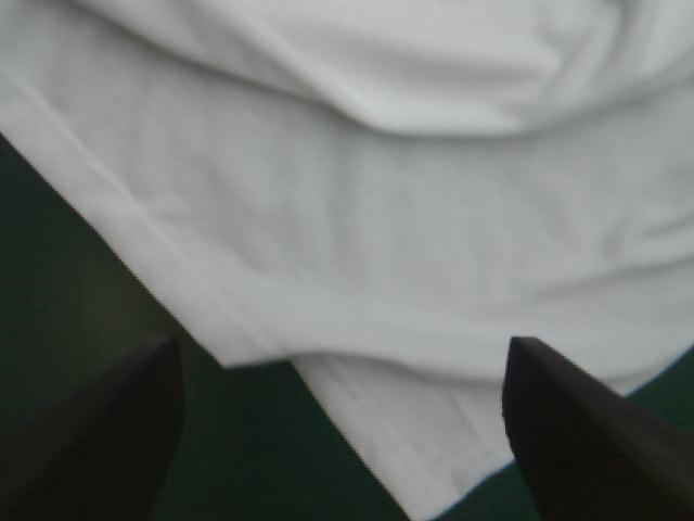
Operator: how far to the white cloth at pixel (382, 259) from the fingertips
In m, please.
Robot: 0.126 m
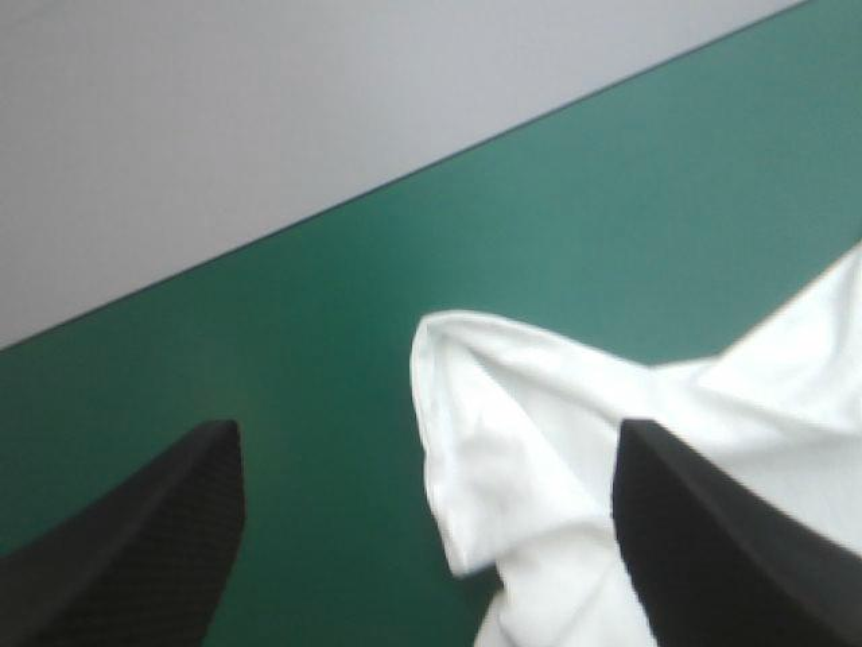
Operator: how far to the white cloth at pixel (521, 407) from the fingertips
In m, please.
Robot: 0.209 m
